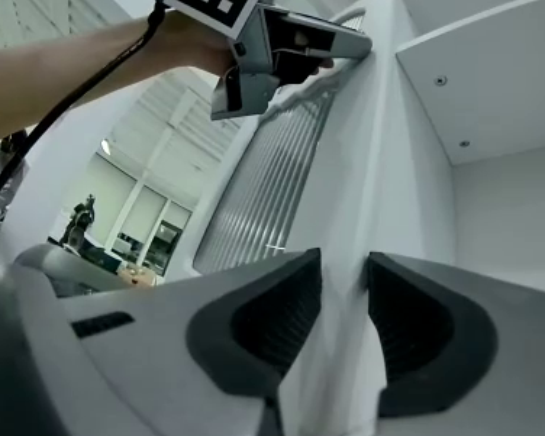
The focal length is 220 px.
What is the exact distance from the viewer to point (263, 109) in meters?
0.217

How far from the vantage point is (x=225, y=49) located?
177 millimetres

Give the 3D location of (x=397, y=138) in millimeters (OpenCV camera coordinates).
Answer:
(98, -60, 146)

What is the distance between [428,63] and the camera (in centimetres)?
14.9

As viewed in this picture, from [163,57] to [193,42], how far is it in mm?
34

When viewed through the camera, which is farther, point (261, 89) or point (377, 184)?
point (261, 89)

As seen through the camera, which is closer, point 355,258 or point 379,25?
point 355,258

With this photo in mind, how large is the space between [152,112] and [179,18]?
8.914 ft

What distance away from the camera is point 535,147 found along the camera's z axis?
16.1 centimetres

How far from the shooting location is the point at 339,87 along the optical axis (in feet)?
0.617

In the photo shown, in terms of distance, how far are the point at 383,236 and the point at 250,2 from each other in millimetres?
195

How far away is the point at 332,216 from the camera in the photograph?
5.51 inches

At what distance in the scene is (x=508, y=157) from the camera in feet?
0.665

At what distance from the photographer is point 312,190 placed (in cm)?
15.8

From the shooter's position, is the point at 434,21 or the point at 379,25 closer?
the point at 379,25

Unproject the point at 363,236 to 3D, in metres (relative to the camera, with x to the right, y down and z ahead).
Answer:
(0.051, 0.013, 0.123)

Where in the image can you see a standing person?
(87, 215)
